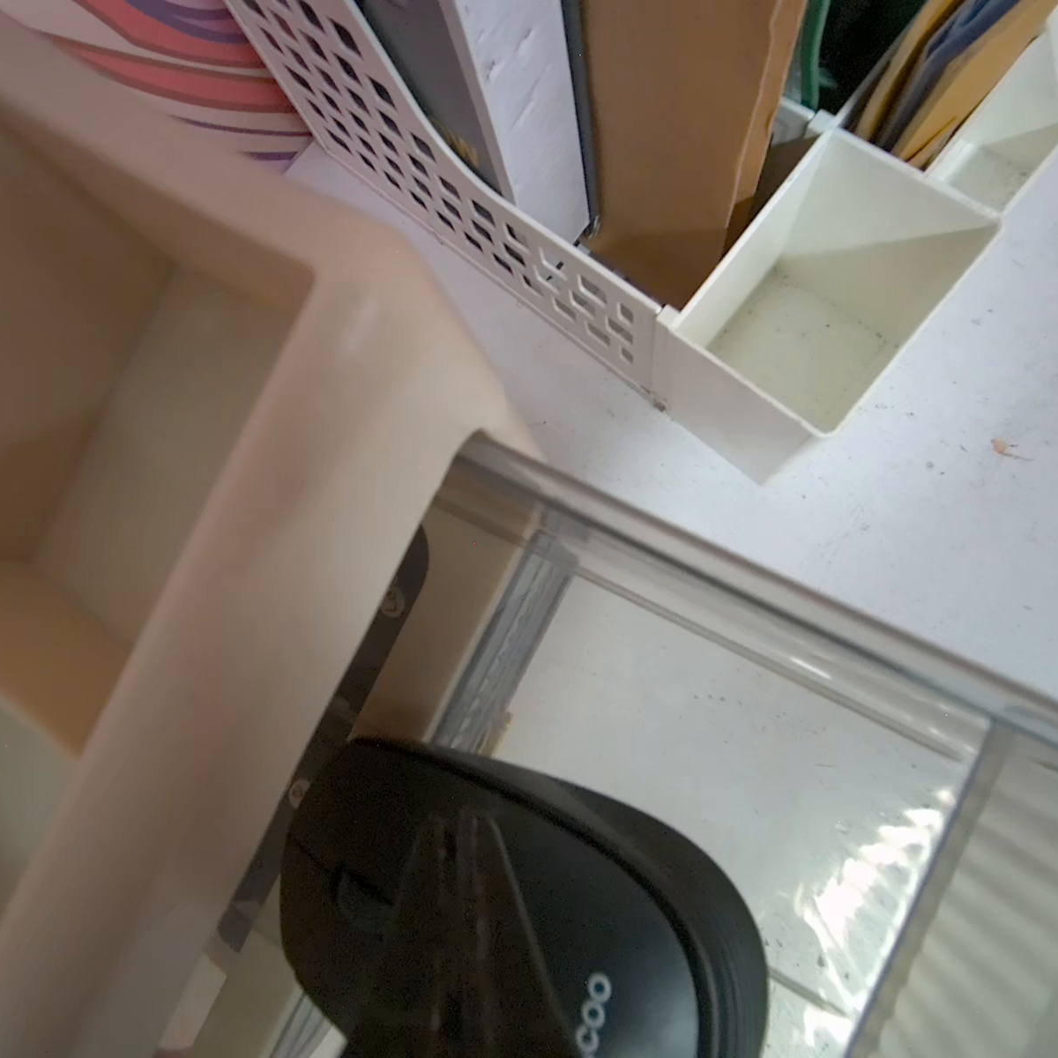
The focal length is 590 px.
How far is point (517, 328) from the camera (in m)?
0.323
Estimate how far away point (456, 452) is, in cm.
8.1
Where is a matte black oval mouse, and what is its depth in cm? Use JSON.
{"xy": [621, 923], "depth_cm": 10.0}
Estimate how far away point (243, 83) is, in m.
0.344
